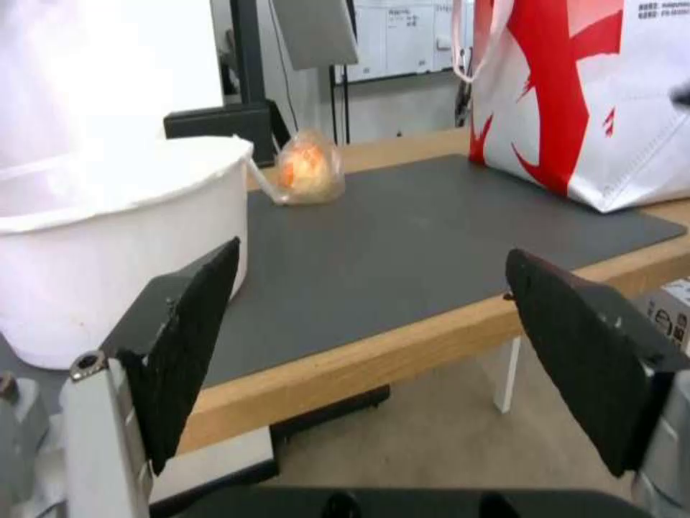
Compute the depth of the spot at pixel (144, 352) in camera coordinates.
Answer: ~3.0 inches
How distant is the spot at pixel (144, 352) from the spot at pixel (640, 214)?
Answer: ~19.5 inches
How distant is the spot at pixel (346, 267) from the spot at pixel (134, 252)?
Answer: ~7.3 inches
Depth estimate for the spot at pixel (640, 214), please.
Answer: ~15.5 inches
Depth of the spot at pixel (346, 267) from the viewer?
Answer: ~13.7 inches
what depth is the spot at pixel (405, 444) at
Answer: ~45.8 inches
